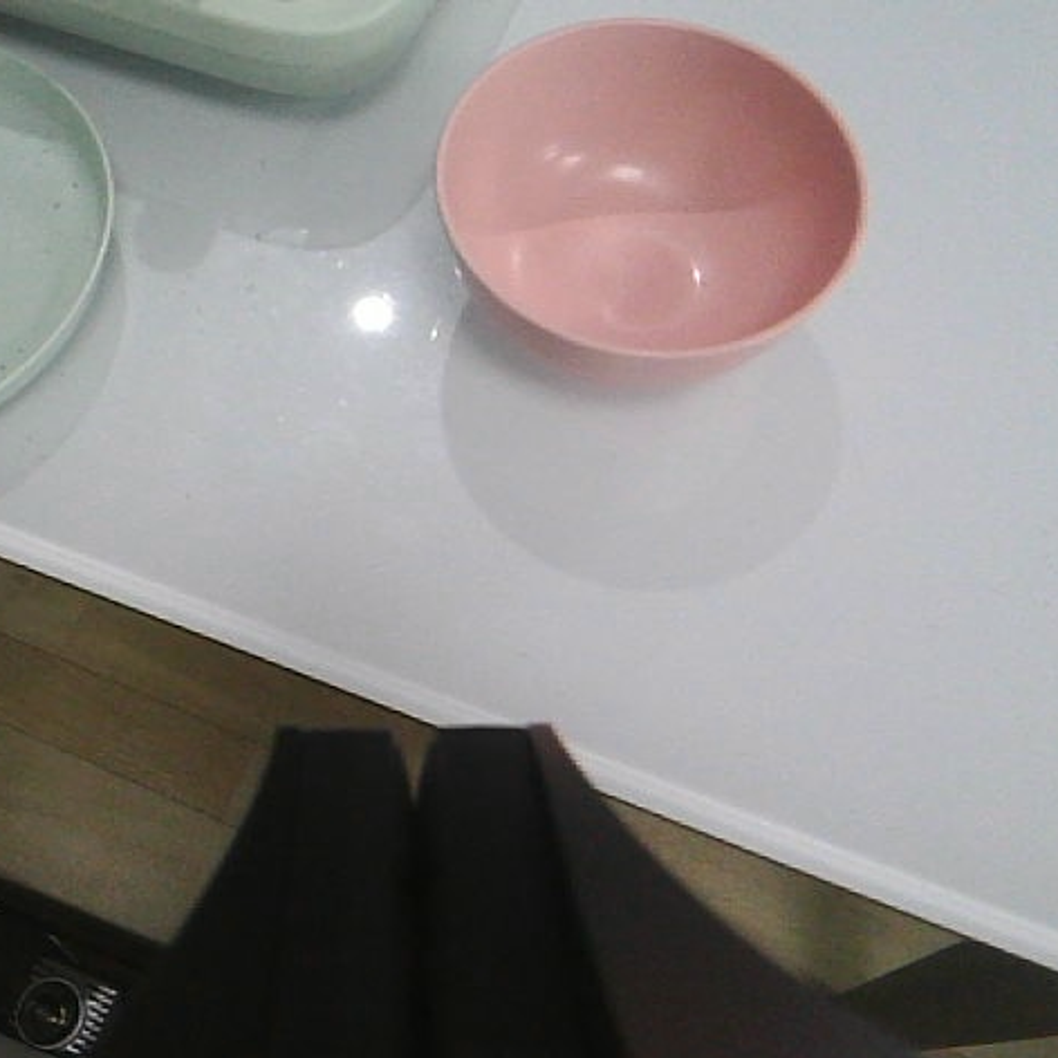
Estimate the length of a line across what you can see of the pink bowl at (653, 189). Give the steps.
Real size ≈ 13.7 cm
Opposite edges: (438, 189), (861, 189)
Size in the image = 861 - 438 = 423 px
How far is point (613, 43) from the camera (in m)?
0.37
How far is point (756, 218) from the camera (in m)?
0.39
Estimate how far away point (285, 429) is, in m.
0.38
